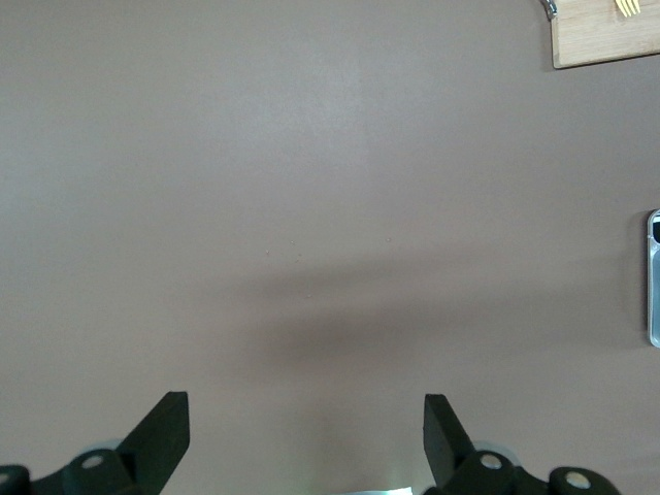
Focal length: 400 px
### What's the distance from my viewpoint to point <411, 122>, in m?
I'd say 0.529 metres.

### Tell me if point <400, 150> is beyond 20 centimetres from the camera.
yes

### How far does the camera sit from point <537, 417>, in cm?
Point <537, 417> sits about 60.8 centimetres away.

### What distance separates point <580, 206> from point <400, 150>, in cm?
They're about 26.1 centimetres apart.

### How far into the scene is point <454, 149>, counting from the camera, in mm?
535 millimetres, roughly.

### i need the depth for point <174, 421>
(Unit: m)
It's roughly 0.137 metres from the lens.

